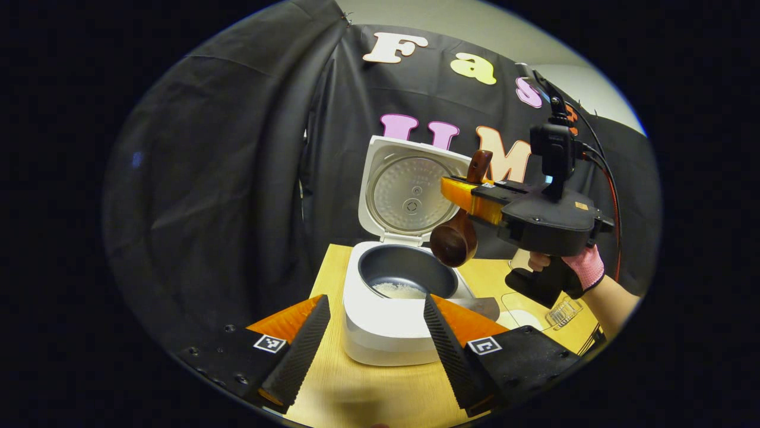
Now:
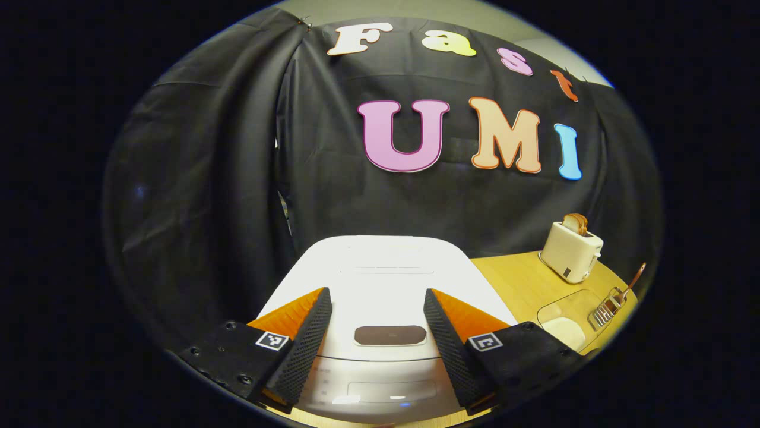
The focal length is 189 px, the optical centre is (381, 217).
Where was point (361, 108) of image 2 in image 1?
[383, 118]
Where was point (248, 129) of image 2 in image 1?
[285, 121]
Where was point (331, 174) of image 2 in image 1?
[350, 173]
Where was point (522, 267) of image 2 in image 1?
[493, 269]
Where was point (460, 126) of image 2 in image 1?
[463, 150]
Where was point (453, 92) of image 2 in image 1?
[465, 118]
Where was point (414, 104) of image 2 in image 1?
[430, 124]
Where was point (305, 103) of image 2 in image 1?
[338, 106]
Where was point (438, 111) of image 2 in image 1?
[448, 134]
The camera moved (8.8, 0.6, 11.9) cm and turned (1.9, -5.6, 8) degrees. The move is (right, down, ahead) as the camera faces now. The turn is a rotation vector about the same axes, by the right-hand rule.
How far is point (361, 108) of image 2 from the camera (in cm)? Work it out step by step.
Same point in image 1: (383, 118)
Lens distortion: too large to triangulate
Depth: about 52.8 cm
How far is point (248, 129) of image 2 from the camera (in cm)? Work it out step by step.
Same point in image 1: (285, 121)
Lens distortion: too large to triangulate
Depth: about 39.4 cm
